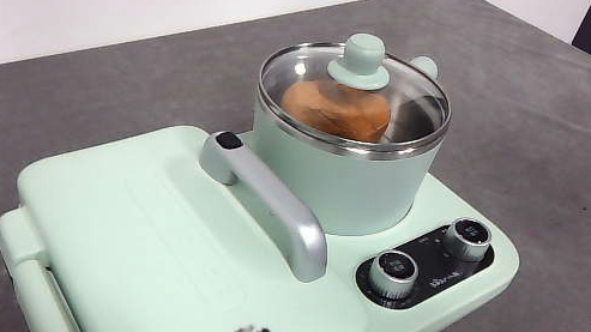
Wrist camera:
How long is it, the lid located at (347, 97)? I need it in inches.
about 6.1 in

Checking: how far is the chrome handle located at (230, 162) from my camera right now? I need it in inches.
about 15.4 in

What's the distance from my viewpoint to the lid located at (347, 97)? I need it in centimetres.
about 44.1 cm

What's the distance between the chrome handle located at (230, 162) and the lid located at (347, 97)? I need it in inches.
about 4.7 in

